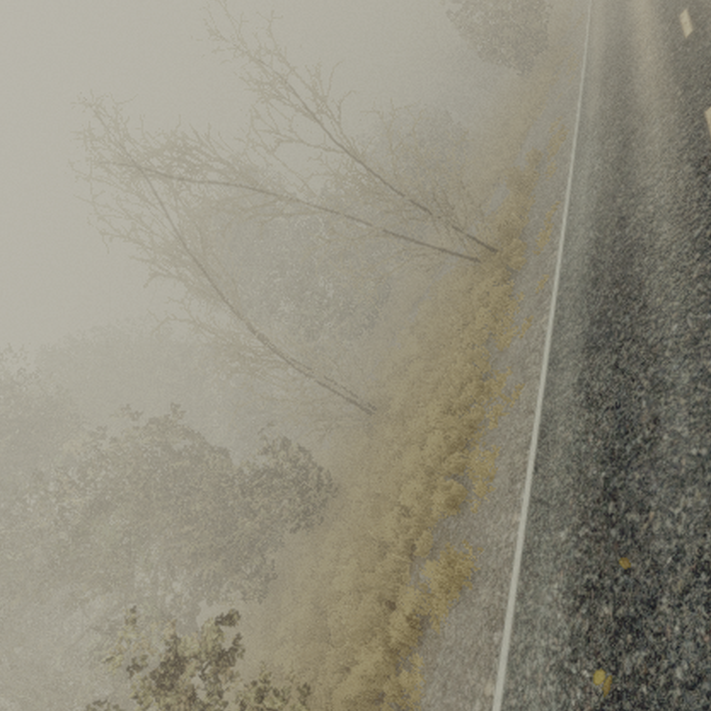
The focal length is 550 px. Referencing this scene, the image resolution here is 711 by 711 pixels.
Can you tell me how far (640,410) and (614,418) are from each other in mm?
412

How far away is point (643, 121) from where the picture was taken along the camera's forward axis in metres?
9.49

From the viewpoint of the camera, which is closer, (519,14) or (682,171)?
(682,171)

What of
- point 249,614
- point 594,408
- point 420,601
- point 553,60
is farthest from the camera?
point 553,60

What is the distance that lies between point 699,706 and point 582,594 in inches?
62.6

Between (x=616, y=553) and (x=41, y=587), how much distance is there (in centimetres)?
1710

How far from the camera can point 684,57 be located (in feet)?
30.1

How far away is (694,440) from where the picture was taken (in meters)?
4.81

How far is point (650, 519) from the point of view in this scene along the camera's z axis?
16.1 feet

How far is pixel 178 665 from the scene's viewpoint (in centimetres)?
826

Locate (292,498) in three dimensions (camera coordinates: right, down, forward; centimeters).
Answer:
(-188, 428, 1751)

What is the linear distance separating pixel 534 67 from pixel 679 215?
24.8 meters

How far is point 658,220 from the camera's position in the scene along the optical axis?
723 cm

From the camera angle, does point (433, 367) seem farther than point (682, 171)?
Yes

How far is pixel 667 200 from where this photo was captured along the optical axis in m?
7.28

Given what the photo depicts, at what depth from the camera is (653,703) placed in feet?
13.4

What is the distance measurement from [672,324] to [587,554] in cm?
262

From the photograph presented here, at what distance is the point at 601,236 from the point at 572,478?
4546mm

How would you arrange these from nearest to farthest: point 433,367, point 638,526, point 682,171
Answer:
point 638,526, point 682,171, point 433,367

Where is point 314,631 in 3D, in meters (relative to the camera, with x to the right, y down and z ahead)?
(-0.85, 5.94, 12.78)

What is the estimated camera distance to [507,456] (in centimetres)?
869

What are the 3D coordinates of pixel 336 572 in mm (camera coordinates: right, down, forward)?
(-387, 4929, 13375)
